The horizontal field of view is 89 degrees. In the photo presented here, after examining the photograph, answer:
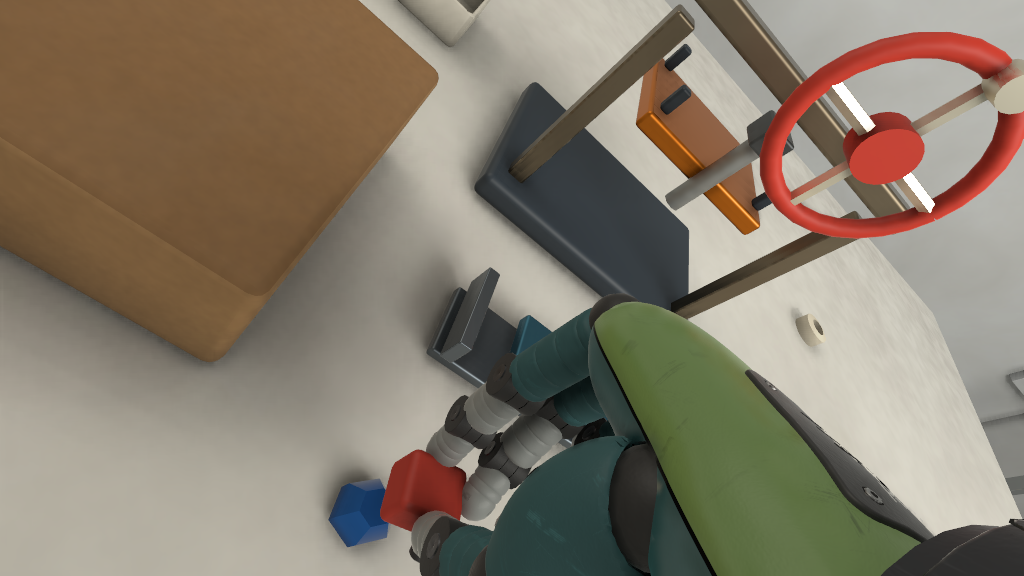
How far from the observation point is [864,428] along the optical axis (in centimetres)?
66.0

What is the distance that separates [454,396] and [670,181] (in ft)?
1.44

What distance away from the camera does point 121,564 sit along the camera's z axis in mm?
171

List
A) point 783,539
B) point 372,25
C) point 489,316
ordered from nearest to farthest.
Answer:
point 783,539 → point 372,25 → point 489,316

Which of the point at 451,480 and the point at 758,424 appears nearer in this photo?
the point at 758,424

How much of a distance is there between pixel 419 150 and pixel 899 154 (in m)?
0.27

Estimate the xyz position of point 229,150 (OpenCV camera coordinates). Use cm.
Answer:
(-10.0, -4.9, 18.4)

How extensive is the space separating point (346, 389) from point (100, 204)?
0.13 meters

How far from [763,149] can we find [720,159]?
8.6 centimetres

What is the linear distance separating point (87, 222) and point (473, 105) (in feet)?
1.01

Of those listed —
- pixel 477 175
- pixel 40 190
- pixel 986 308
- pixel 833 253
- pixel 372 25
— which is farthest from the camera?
pixel 986 308

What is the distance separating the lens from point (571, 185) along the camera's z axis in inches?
16.54

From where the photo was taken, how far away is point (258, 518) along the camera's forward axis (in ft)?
0.66

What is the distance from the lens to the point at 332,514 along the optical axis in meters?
0.22

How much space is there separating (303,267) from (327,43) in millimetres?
107

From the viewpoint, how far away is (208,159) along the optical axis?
0.581ft

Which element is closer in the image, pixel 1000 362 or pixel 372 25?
pixel 372 25

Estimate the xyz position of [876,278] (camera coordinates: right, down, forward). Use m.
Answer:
(0.769, -0.020, 1.096)

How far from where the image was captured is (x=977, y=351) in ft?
5.58

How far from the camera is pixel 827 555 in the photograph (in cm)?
6.7

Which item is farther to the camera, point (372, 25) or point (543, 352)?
point (372, 25)

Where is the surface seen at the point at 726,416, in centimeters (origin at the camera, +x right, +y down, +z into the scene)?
(3.7, 2.2, 9.0)

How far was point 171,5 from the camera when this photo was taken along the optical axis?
195 millimetres
